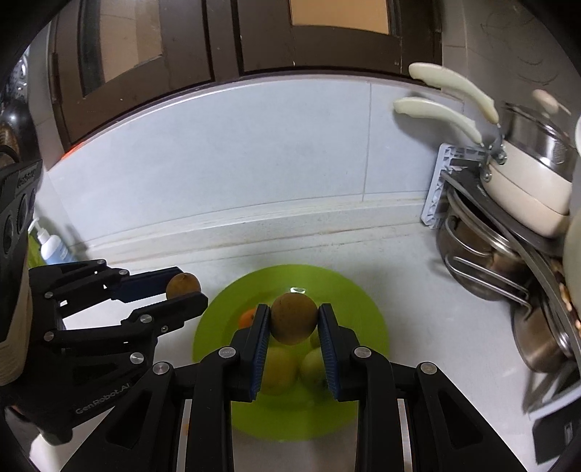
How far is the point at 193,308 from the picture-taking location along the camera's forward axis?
0.426 ft

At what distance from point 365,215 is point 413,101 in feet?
0.67

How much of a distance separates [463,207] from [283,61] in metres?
0.33

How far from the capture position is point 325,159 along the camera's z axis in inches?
11.97

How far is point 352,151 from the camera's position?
0.30 metres

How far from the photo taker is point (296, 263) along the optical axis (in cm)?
33.6

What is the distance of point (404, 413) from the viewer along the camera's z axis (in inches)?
5.81

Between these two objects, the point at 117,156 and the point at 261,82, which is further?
the point at 117,156

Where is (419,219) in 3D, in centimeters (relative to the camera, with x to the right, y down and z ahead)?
(24.0, -5.9, 37.9)

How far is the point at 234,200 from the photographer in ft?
1.10

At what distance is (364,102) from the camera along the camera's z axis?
9.72 inches

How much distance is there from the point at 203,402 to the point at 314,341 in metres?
0.19

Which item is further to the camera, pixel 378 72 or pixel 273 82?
pixel 378 72

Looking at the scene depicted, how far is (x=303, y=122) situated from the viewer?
0.862 ft

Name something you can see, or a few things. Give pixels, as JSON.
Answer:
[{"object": "soap bottle", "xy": [52, 245]}]

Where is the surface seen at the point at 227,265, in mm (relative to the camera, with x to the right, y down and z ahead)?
(-105, 25, 343)

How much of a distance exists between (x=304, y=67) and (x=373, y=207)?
0.840 feet

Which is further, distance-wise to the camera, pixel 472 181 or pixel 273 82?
pixel 472 181
